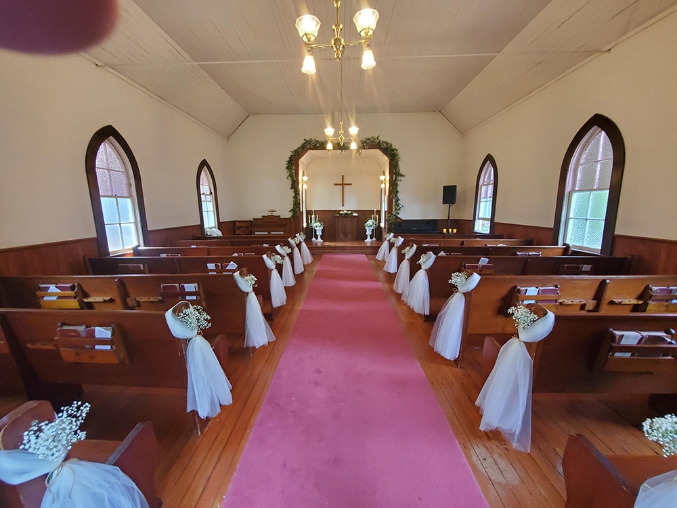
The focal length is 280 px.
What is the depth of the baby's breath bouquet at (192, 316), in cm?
174.3
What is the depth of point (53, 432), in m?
0.861
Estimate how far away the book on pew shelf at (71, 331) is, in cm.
165.4
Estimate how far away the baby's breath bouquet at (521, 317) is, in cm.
167.6
